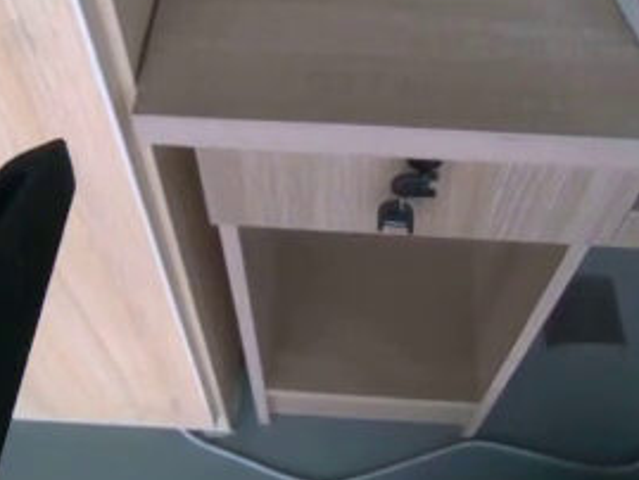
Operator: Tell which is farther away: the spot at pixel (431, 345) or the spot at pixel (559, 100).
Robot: the spot at pixel (431, 345)
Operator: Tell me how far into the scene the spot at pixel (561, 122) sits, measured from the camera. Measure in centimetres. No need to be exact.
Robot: ~45cm
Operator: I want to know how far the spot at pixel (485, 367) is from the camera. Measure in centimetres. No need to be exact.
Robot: ~94cm
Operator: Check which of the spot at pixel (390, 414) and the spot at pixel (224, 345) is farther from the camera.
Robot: the spot at pixel (390, 414)
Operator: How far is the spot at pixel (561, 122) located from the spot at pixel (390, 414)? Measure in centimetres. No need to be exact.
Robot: ~67cm
